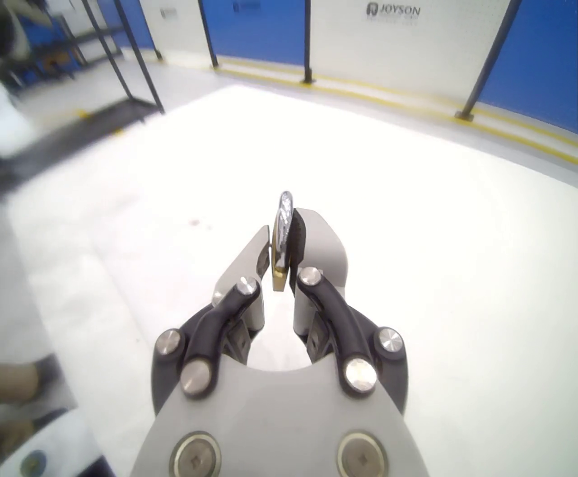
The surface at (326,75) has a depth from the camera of 211.7 cm.
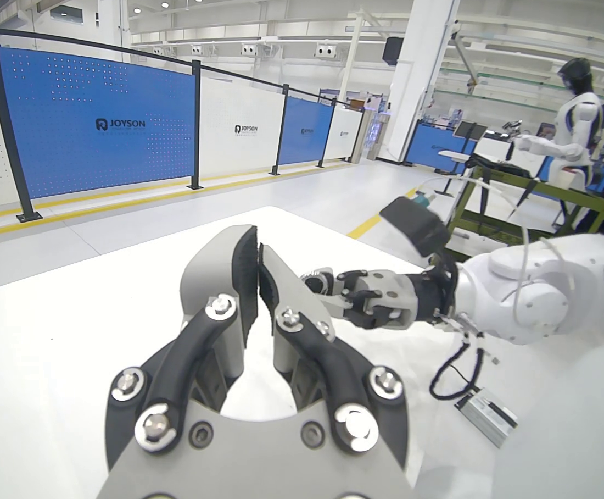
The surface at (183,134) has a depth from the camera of 234.9 cm.
